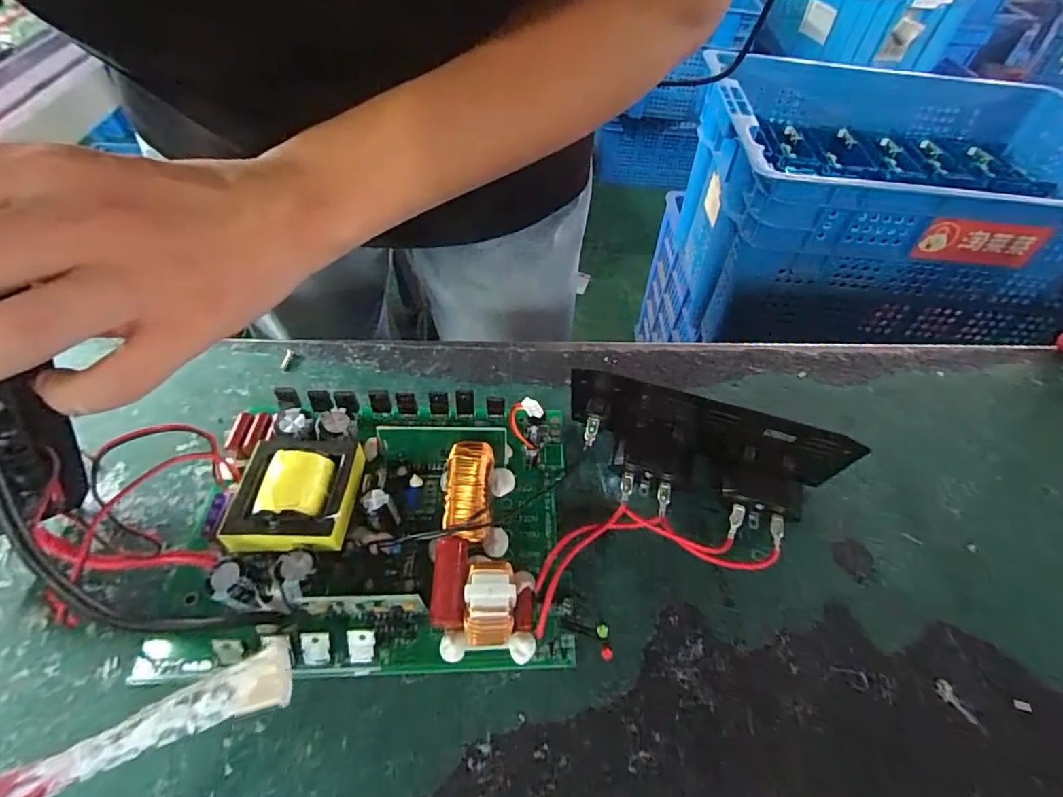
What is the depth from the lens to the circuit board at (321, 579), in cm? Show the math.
Edges: (140, 649), (596, 632)
Physical span across the view ≈ 21.2 cm
Span in the image = √((596 - 140)² + (649 - 632)²) = 456 px
Focal length ≈ 510 px
Depth = focal length × physical span / span in the image = 510 × 21.2 / 456 = 23.7 cm
